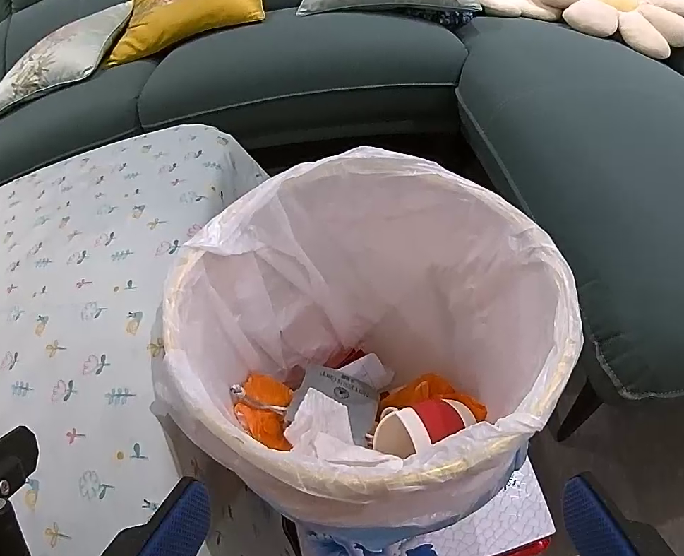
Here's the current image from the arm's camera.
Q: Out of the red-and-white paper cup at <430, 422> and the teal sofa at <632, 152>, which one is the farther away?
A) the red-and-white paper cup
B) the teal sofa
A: B
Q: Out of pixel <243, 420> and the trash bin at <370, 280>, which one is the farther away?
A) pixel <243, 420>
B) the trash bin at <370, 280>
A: B
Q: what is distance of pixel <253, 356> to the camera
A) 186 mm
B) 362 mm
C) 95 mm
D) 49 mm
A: B
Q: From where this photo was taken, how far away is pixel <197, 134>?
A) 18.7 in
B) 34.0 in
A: A
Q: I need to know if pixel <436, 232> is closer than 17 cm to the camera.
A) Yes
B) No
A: B
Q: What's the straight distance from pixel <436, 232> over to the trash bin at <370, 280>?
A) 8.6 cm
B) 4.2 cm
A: A
